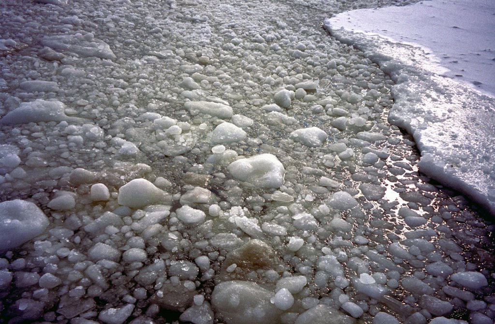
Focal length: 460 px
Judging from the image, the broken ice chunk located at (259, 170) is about 60 cm long.
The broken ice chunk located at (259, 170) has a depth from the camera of 476 cm.
